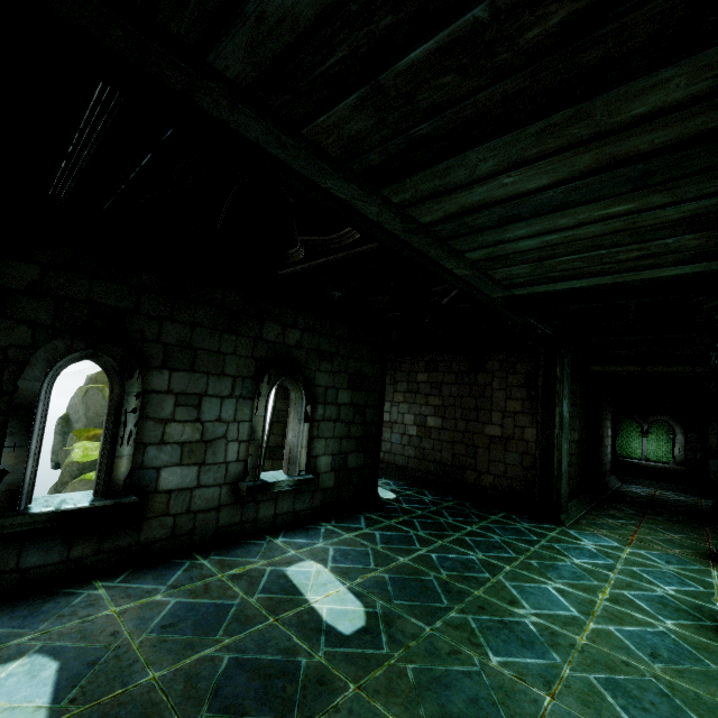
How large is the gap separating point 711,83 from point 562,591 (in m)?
5.98

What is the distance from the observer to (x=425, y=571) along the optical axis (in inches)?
216

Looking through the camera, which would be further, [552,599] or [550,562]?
[550,562]

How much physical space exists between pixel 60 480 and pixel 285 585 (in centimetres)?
1678

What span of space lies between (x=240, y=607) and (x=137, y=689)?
1.32 m

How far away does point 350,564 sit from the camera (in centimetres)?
550

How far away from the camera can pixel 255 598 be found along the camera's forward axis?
4.39 meters

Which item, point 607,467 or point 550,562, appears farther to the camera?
point 607,467

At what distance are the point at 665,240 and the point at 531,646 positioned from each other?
452cm

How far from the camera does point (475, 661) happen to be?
143 inches

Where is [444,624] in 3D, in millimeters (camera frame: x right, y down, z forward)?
(1005, 3106, 4203)

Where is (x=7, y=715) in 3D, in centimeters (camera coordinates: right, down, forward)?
(-259, 262, 264)

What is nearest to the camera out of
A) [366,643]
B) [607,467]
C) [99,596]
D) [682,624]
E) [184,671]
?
[184,671]

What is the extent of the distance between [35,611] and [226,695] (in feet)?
8.10

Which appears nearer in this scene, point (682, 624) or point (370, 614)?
point (370, 614)

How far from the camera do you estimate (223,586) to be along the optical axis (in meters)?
4.61

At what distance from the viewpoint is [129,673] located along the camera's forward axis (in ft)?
10.2

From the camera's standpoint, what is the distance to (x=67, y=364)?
4531 mm

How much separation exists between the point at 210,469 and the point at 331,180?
4726mm

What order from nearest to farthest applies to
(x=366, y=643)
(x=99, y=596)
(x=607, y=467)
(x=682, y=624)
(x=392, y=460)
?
1. (x=366, y=643)
2. (x=99, y=596)
3. (x=682, y=624)
4. (x=392, y=460)
5. (x=607, y=467)

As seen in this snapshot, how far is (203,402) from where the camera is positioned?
5.68m

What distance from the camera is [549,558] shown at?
21.0ft

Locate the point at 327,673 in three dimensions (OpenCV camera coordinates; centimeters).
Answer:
(-29, 290, 330)
